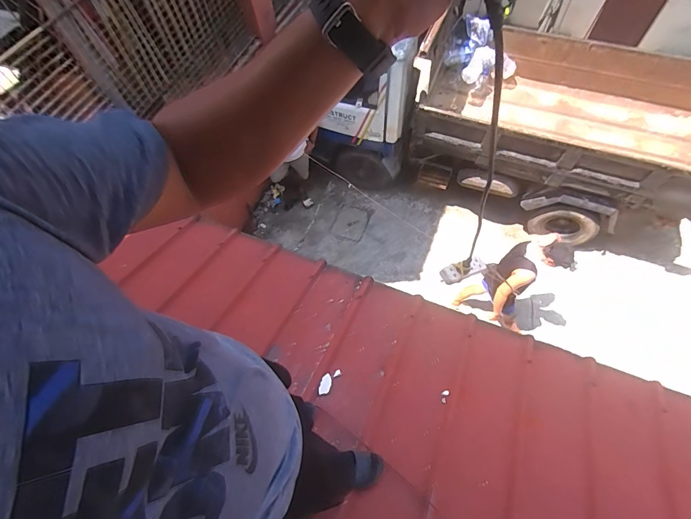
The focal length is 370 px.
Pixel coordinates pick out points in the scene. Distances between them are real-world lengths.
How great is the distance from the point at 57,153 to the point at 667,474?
2027 millimetres

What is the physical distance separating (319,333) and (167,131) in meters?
1.396

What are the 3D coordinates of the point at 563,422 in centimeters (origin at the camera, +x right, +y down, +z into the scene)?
(84.9, 63.4, 144.2)

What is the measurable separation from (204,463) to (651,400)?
192.8 cm

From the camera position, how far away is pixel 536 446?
1.380m

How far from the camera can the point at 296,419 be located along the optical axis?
0.639 meters

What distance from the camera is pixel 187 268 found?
1.784m

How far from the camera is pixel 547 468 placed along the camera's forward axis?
4.400 ft

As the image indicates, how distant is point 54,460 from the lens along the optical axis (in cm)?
19.4

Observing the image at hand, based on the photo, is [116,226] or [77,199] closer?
[77,199]

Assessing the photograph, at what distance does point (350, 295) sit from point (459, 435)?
2.482 ft

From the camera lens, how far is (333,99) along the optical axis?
1.026 ft

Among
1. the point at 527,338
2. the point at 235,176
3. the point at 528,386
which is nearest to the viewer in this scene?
the point at 235,176

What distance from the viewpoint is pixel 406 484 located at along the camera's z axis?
1289mm

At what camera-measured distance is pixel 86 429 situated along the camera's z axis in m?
0.212

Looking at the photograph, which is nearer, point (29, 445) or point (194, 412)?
point (29, 445)

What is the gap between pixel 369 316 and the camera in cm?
173.4

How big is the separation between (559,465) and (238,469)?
143.4 cm

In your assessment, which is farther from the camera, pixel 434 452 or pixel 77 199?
pixel 434 452

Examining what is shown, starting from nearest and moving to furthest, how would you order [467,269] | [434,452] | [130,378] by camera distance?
[130,378] → [467,269] → [434,452]

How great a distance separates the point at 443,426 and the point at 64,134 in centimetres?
148.2

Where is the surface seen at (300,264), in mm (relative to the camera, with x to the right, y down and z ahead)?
(-232, 26, 1927)

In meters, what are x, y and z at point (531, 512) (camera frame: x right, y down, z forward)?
(0.632, 0.857, 1.255)
